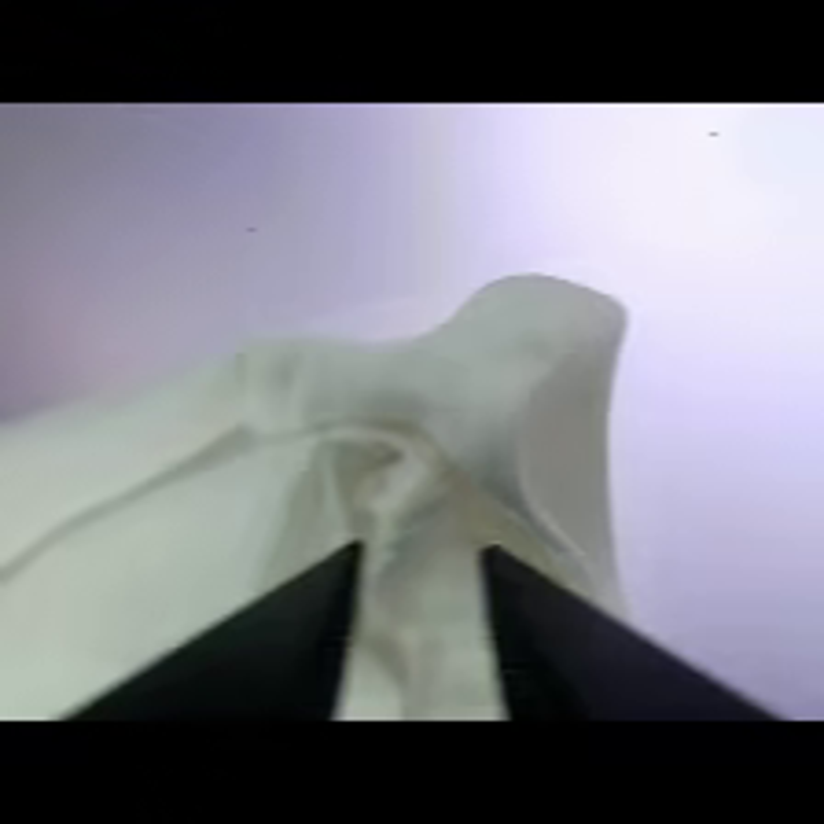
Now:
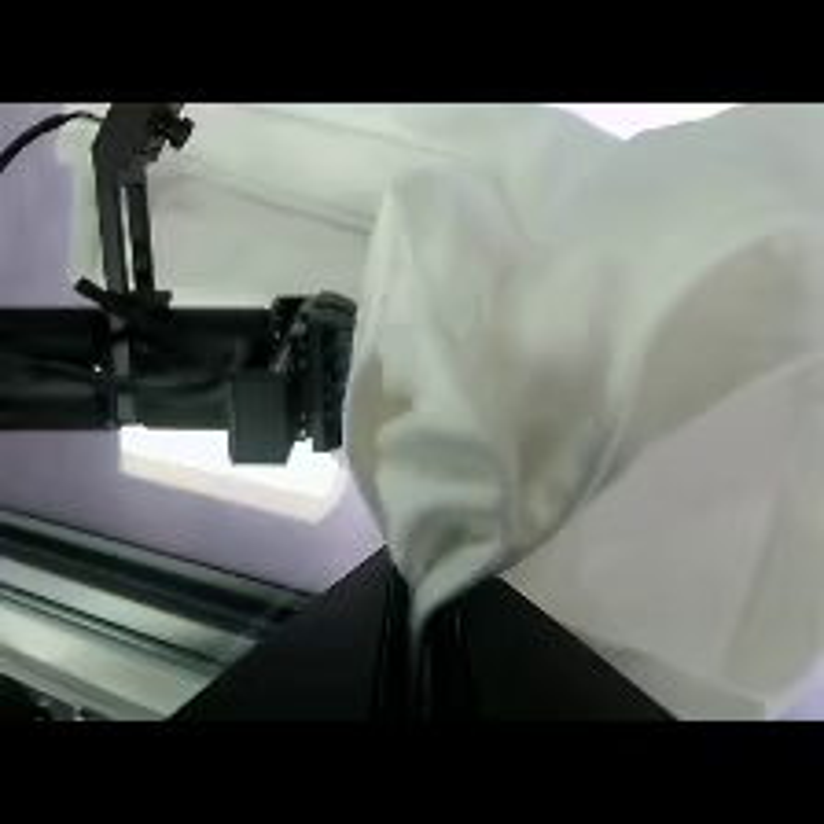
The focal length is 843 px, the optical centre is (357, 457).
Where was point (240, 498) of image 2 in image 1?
out of view
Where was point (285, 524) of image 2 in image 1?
out of view
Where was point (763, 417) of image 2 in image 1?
out of view
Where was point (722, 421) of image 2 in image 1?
out of view
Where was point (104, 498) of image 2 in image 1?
out of view
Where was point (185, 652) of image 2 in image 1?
out of view
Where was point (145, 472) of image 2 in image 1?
out of view
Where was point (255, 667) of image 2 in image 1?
on the gripper
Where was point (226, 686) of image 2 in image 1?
on the gripper
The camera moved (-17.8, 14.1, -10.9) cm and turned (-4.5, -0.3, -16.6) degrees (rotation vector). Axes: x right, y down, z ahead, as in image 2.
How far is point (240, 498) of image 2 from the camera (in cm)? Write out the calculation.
Match in image 1: out of view, so can't triangulate
Depth by eye ≈ 51.8 cm
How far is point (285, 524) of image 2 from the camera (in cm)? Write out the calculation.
Match in image 1: out of view, so can't triangulate
Depth by eye ≈ 50.3 cm
